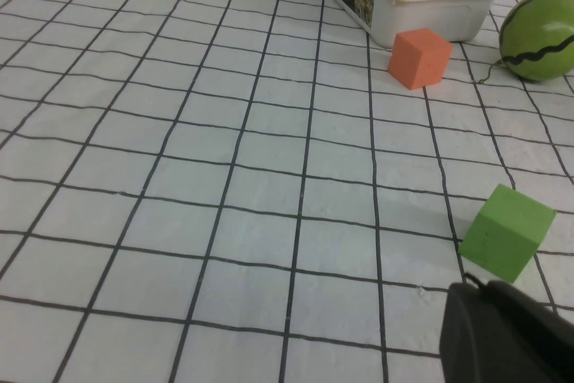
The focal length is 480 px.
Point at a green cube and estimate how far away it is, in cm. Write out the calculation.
Pixel: (506, 231)
Edges: (485, 269), (527, 197)
Size in pixels = √((527 - 485)² + (269 - 197)²) = 83 px
Actual size ≈ 4.6 cm
Distance = focal length × actual size / size in pixels = 480 × 4.6 / 83 = 26.6 cm
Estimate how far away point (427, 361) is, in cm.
22.6
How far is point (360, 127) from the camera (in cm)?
36.0
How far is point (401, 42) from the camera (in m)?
0.399
